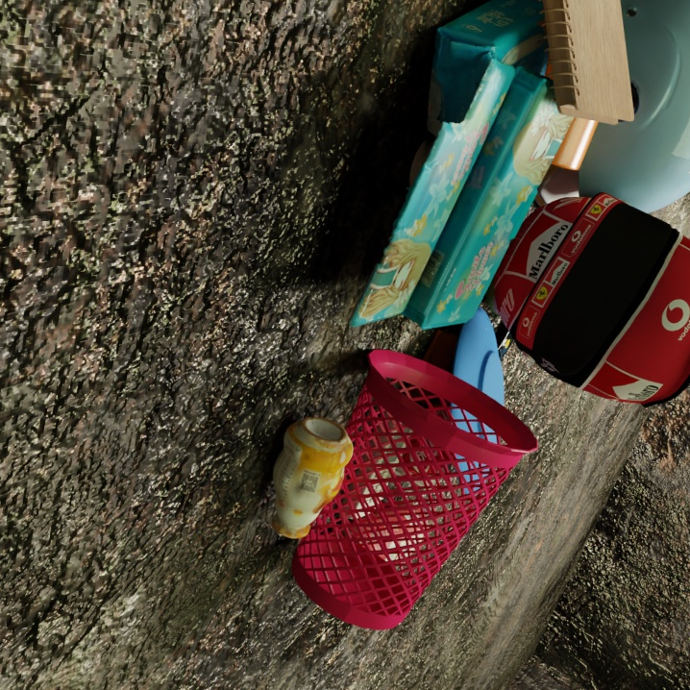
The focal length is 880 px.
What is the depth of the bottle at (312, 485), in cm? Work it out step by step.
Edges: (327, 418), (287, 537)
Physical span ≈ 11.3 cm
Apparent span = √((327 − 287)² + (537 − 418)²) = 126 px
Depth = focal length × physical span / apparent span = 880 × 11.3 / 126 = 78.9 cm
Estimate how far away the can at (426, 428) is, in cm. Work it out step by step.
Edges: (392, 401), (458, 469)
Physical span ≈ 11.2 cm
Apparent span = √((458 − 392)² + (469 − 401)²) = 95 px
Depth = focal length × physical span / apparent span = 880 × 11.2 / 95 = 103.7 cm
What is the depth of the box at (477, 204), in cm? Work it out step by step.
Edges: (551, 81), (426, 329)
Physical span ≈ 22.4 cm
Apparent span = √((551 − 426)² + (329 − 81)²) = 278 px
Depth = focal length × physical span / apparent span = 880 × 22.4 / 278 = 70.9 cm
